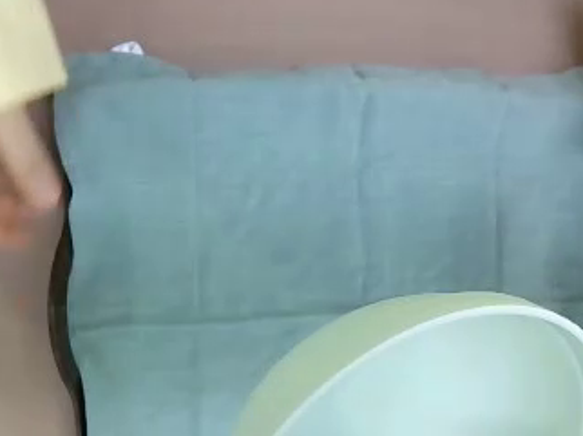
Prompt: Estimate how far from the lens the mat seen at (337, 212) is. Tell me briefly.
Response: Roughly 450 mm from the viewpoint.

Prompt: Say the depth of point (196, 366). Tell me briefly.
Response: Maybe 422 mm.

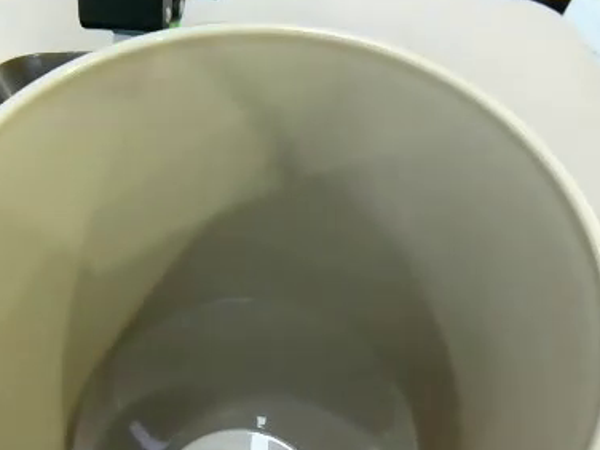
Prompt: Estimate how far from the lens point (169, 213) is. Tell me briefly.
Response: Roughly 127 mm from the viewpoint.

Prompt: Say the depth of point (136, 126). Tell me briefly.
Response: Maybe 112 mm.

